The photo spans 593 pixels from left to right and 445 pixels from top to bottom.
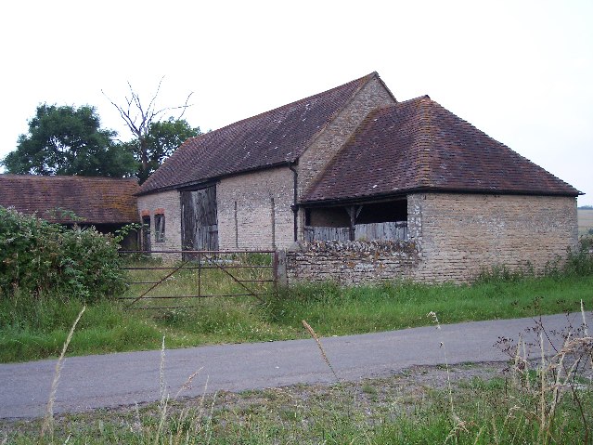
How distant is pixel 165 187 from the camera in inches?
1186

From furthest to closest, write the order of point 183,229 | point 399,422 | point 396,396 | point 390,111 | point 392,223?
point 183,229, point 390,111, point 392,223, point 396,396, point 399,422

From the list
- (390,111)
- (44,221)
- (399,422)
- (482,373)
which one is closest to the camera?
(399,422)

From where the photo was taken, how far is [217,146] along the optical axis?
100 ft

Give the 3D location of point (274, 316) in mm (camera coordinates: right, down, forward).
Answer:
(-464, 1954, 12922)

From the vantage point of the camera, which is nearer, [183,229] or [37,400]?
[37,400]

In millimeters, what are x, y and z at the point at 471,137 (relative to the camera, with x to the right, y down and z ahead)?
(5912, -2847, 20895)

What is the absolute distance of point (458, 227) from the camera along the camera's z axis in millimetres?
18035

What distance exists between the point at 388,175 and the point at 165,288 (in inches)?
314

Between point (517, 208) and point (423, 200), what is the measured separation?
150 inches

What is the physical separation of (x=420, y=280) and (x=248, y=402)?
36.3ft

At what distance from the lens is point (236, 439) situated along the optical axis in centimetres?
496

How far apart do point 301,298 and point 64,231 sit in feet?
16.9

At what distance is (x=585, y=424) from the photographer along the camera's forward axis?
3841mm

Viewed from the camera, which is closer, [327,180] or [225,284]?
[225,284]

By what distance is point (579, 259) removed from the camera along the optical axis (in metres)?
19.9

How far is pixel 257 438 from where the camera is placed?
14.6 feet

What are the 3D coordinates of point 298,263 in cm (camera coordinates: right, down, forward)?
(4, 96, 1456)

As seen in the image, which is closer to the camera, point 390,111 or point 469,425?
point 469,425

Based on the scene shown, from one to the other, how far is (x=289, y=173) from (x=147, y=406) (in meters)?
16.0

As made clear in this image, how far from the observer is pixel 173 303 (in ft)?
42.5

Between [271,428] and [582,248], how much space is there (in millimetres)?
18360

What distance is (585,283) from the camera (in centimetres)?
1766
